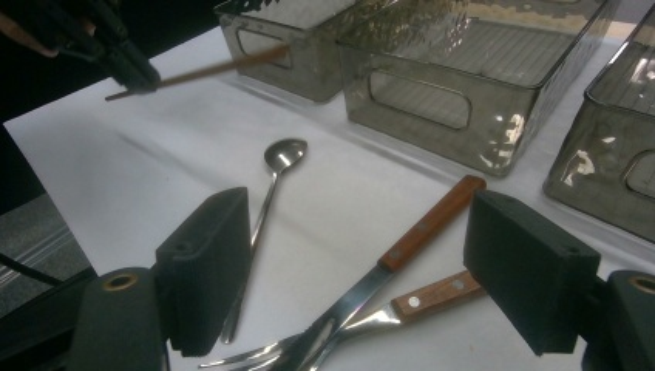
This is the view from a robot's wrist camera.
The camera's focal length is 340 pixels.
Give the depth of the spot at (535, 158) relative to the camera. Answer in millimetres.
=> Around 255 mm.
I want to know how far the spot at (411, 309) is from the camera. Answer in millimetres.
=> Looks like 176 mm.
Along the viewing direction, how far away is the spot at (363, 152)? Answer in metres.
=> The spot at (363, 152) sits about 0.286 m away.
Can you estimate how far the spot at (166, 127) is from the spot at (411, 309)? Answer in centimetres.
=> About 30.7 cm.
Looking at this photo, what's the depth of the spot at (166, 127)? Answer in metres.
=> About 0.355 m from the camera.
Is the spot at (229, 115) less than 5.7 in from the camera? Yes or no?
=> No.
